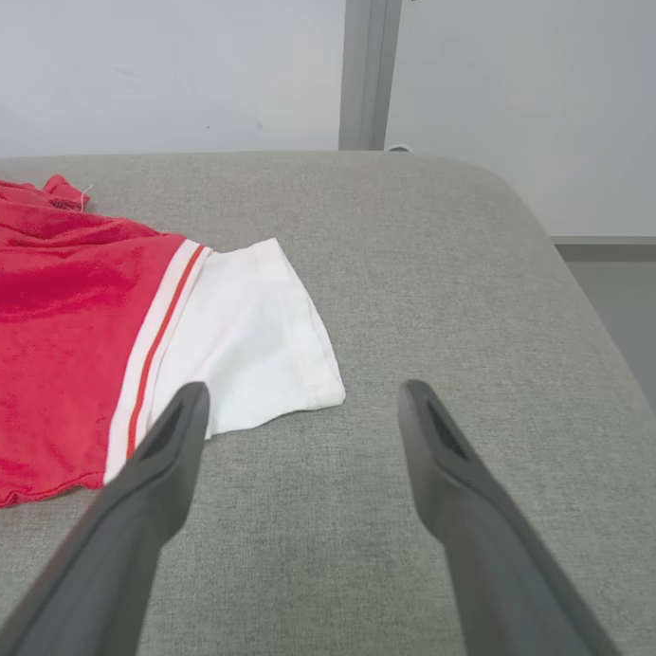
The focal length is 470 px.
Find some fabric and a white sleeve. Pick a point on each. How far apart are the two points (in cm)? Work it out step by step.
Fabric: pixel (303, 572), depth: about 20.5 cm
White sleeve: pixel (248, 346), depth: about 27.3 cm
Difference in the image plane: about 10.0 cm
Depth difference = 27.3 - 20.5 = 6.8 cm
Total distance = sqrt(difference in the image plane^2 + depth difference^2) = sqrt(10.0^2 + 6.8^2) = 12.1 cm
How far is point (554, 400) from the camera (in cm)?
25.2
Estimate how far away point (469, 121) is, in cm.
66.1
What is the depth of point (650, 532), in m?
0.204
